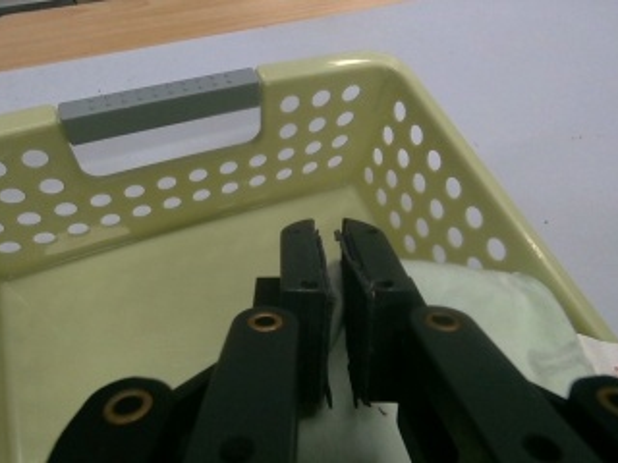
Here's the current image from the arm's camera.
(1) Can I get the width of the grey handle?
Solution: 0.015 m
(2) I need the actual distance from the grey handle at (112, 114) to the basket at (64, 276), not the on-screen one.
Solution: 0.093 m
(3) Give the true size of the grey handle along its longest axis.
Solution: 0.075 m
